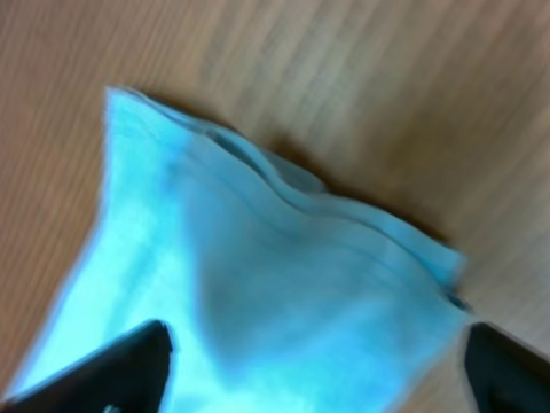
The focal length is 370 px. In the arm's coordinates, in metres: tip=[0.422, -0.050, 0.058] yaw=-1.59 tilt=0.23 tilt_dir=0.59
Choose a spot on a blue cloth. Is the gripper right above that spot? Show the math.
Blue cloth: at (291, 280)
Where the gripper would land: (337, 255)
Error right in the picture ≈ -0.019 m
Error up in the picture ≈ -0.011 m
Picture right, in the arm's axes = (cos(yaw), sin(yaw)) = (cos(-1.59), sin(-1.59)) = (-0.019, -1.000)
Picture up, in the arm's axes = (-sin(yaw), cos(yaw)) = (1.000, -0.019)
Move = error right × picture right + error up × picture up = -0.019 × (-0.019, -1.000) + (-0.011) × (1.000, -0.019) = (-0.011, 0.019) m
Target = tip + move = (0.422, -0.050) + (-0.011, 0.019) = (0.411, -0.031) m
Distance to move = √((-0.011)² + 0.019²) = 0.022 m
Lined up (within 0.02 m)? 0.022 ≥ 0.02, so no
